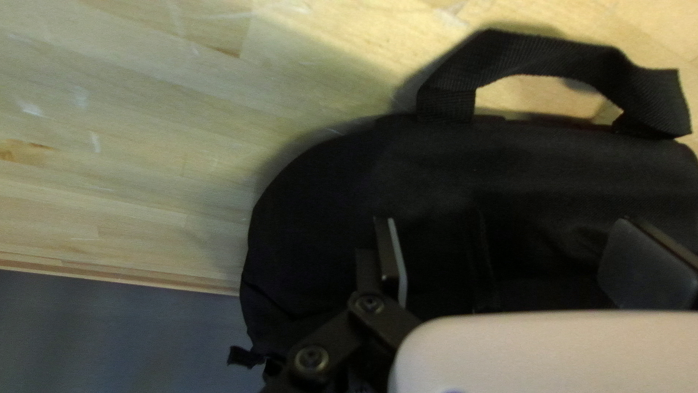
Tell me the distance from the camera to the backpack seen at (x=408, y=174). In m, please. Reply in plain English.

In this image, the depth of the backpack seen at (x=408, y=174) is roughly 0.180 meters.

Say the depth of the strap handle seen at (x=545, y=54). In m, please. Reply in plain English.

Looking through the camera, the strap handle seen at (x=545, y=54) is about 0.145 meters away.

what is distance of the surface at (x=68, y=358) to the camera
In m, please. Reply in plain English.

The surface at (x=68, y=358) sits 0.556 meters from the camera.

depth of the surface at (x=668, y=190)
In m, please. Reply in plain English.

Seen from the camera, the surface at (x=668, y=190) lies at a depth of 0.177 meters.

depth from camera for the surface at (x=453, y=176)
In m, please. Reply in plain English.

In camera coordinates, the surface at (x=453, y=176) has a depth of 0.179 meters.

what is distance of the surface at (x=141, y=183) to the camera
In m, please. Reply in plain English.

The depth of the surface at (x=141, y=183) is 0.251 meters.

